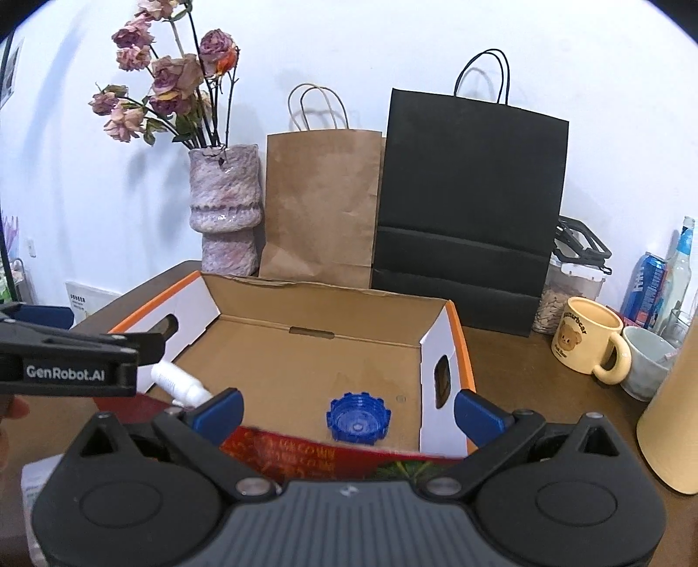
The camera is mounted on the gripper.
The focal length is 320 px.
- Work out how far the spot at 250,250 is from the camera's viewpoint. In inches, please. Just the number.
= 22.5
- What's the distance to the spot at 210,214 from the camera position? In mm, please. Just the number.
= 489
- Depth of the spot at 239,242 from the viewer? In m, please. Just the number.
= 0.545
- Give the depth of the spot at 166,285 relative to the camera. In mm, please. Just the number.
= 539
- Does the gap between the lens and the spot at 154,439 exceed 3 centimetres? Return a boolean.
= true
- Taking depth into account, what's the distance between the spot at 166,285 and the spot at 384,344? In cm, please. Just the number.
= 42.1
